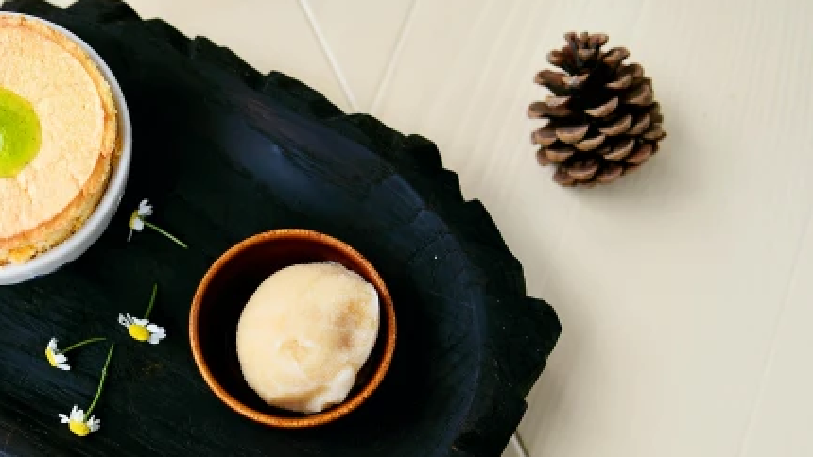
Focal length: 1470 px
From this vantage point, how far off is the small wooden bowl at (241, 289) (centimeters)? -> 51.0 centimeters
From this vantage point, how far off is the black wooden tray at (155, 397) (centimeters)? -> 50.5 centimeters
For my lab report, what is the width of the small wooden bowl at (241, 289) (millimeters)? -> 70 millimeters
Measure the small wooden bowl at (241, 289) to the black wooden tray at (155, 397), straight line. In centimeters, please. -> 4.8 centimeters
